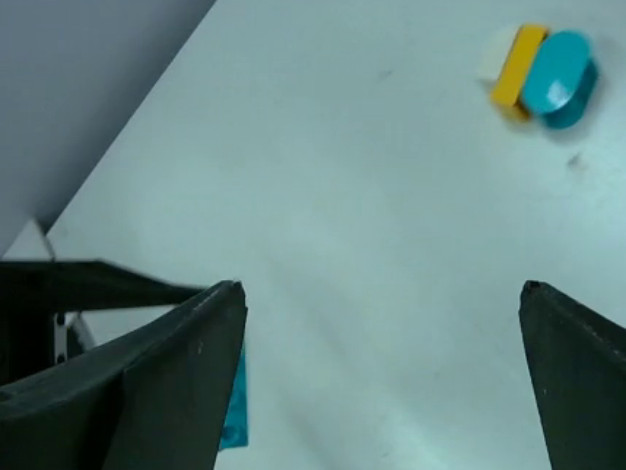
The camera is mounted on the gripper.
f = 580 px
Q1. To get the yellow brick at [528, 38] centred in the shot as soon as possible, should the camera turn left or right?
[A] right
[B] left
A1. [A] right

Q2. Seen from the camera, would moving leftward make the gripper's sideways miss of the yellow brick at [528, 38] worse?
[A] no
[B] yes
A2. [B] yes

